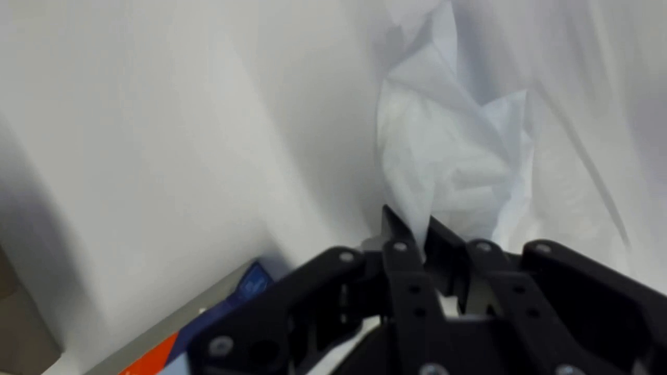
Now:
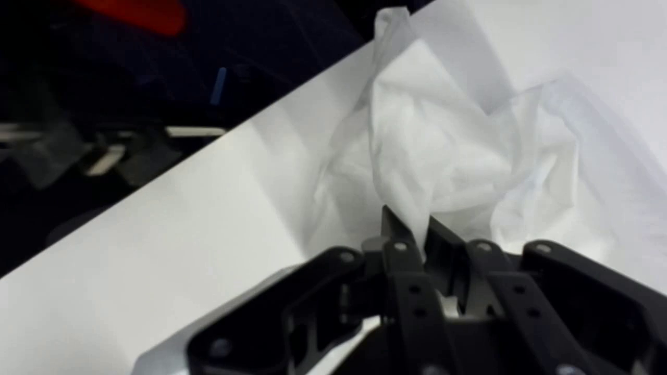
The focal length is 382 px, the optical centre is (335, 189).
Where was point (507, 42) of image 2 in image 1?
out of view
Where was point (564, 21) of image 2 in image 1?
out of view
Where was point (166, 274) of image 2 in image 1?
[42, 43]
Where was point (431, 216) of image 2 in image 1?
moved
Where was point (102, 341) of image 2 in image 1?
out of view
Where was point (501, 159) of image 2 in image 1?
moved
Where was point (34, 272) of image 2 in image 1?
out of view
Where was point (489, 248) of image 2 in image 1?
on the gripper
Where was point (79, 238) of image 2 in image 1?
out of view
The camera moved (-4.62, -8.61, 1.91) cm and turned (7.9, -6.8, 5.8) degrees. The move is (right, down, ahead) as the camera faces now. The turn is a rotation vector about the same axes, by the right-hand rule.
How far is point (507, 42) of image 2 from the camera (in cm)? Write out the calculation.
Same point in image 1: out of view, so can't triangulate
Depth ≈ 16.9 cm
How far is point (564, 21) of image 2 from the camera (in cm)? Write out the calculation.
Same point in image 1: out of view, so can't triangulate
Depth ≈ 16.3 cm
